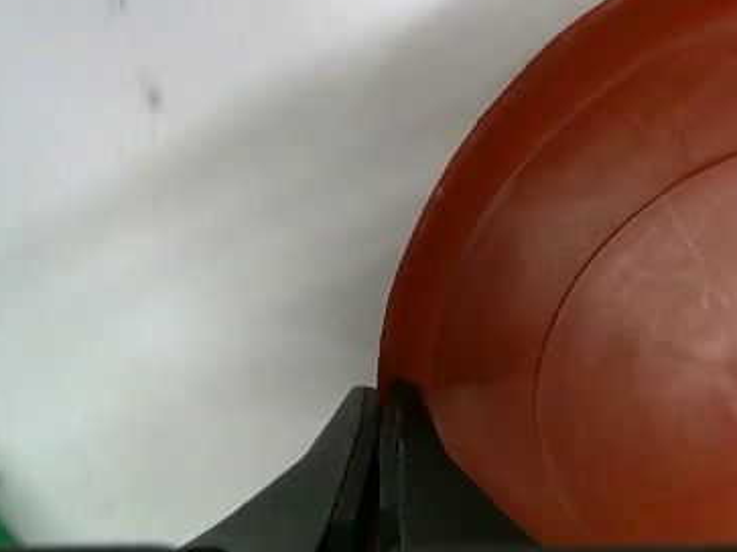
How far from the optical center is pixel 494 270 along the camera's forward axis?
5.67 inches

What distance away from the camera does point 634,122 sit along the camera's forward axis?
133 mm

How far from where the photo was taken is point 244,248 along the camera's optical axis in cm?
16.6

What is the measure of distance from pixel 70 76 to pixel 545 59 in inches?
3.60

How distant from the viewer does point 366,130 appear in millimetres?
152

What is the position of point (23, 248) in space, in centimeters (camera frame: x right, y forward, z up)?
(-7.4, 17.7, 0.6)

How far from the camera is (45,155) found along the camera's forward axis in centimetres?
16.8

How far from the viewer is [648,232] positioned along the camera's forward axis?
0.450ft

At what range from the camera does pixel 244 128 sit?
157 mm

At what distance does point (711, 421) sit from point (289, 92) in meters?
0.099

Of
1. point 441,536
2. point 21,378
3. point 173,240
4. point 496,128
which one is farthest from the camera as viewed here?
point 21,378

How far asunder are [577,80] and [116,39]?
8.6 cm

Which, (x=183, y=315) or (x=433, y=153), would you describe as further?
(x=183, y=315)

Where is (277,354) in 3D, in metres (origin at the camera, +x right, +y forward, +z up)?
(-0.019, 0.174, -0.017)

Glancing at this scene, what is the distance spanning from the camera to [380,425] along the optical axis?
119 mm

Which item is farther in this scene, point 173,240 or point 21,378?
point 21,378

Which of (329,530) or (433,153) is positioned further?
(433,153)

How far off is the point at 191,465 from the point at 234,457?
11 millimetres

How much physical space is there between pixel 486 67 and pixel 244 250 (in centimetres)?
6.1

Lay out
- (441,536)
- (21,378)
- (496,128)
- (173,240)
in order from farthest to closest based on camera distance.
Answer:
1. (21,378)
2. (173,240)
3. (496,128)
4. (441,536)

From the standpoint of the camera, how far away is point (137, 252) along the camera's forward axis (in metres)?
0.172

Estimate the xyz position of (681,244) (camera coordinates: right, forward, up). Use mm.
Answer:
(54, 136, 5)
